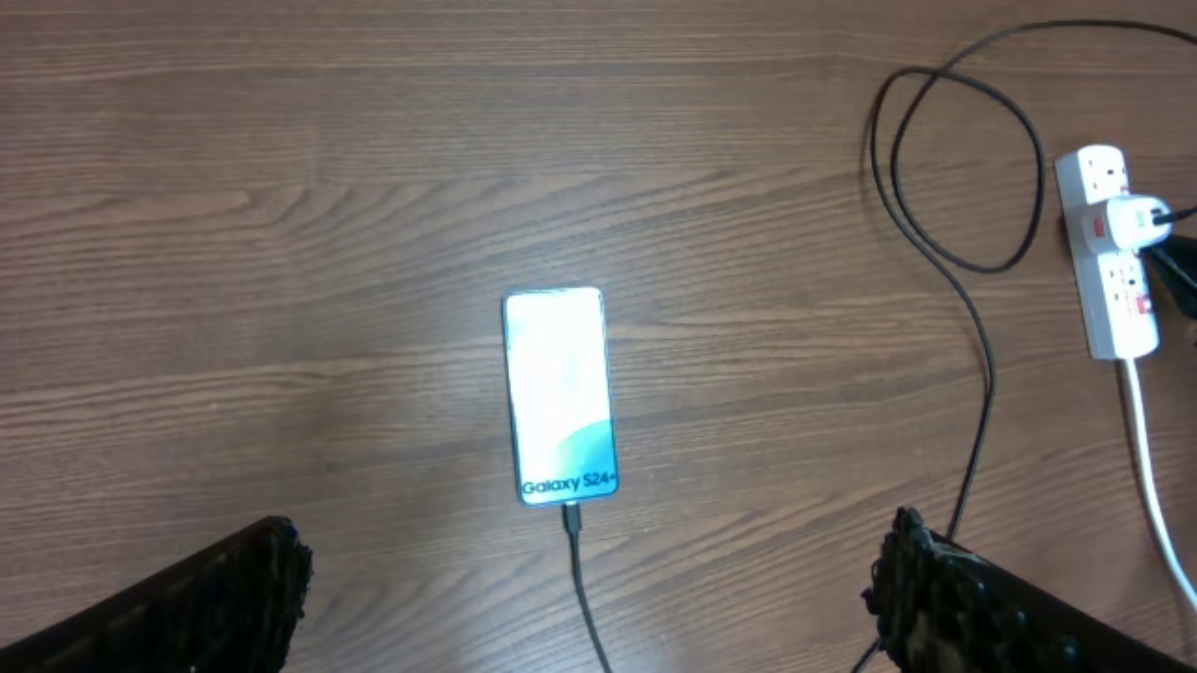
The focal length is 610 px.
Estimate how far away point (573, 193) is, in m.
0.475
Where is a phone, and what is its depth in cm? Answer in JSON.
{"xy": [554, 324], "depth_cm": 45.6}
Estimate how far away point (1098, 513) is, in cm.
57.9
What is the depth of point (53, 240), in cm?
38.9
